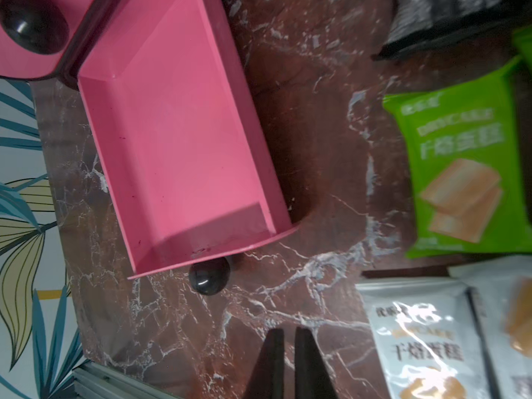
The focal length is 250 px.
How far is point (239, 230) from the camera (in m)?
0.20
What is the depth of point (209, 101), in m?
0.19
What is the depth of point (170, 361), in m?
0.29
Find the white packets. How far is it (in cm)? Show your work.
Pixel: (420, 357)
Edges: (380, 364), (478, 341)
Apparent size = √((478 - 380)² + (364 - 341)²) = 101 px
Real size ≈ 4.7 cm
Depth = focal length × real size / apparent size = 250 × 4.7 / 101 = 11.6 cm
